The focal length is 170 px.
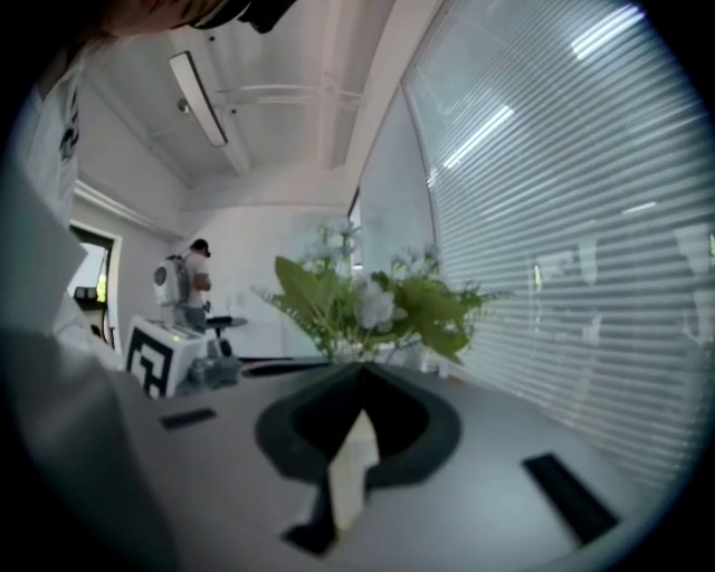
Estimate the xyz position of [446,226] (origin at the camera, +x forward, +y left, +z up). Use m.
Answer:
(0.545, -0.308, 0.203)

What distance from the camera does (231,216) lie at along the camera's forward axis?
223.9 cm

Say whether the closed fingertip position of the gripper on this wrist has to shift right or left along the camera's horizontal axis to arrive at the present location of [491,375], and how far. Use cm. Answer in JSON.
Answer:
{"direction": "right", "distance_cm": 36.6}

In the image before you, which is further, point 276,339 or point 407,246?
point 276,339

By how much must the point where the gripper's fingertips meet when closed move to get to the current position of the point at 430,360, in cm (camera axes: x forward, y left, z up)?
(38.6, -23.6, -19.7)

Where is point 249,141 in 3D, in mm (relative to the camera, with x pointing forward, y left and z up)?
(1868, 1715, 2208)

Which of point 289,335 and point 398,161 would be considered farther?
point 289,335

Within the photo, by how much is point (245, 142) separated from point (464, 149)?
3.118 metres

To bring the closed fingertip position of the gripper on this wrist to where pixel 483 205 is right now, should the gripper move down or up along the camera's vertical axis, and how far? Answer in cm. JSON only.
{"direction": "up", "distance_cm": 27.2}

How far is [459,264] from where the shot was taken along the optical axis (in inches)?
19.51

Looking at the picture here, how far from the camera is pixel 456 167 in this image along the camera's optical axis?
45.6 cm

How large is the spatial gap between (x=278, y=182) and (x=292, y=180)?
0.772 feet

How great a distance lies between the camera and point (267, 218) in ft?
7.716

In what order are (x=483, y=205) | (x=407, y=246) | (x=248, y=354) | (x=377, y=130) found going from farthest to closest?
(x=248, y=354), (x=377, y=130), (x=407, y=246), (x=483, y=205)

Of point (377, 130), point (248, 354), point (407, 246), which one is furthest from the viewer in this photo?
point (248, 354)

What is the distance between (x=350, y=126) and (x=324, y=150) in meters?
0.543

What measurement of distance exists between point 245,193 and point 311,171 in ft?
3.981

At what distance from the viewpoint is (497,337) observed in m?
0.354

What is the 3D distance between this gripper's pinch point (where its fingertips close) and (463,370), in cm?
54.6

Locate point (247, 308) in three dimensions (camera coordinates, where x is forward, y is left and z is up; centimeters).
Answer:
(220.0, 166.0, -38.3)

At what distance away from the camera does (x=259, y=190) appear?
2.405 metres

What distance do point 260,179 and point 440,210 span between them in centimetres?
315.6

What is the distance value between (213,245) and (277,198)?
4.216 feet

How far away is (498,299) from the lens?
0.358m

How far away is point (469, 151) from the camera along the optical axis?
0.387m

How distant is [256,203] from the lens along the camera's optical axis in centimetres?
237.5

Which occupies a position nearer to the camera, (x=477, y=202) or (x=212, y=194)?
(x=477, y=202)
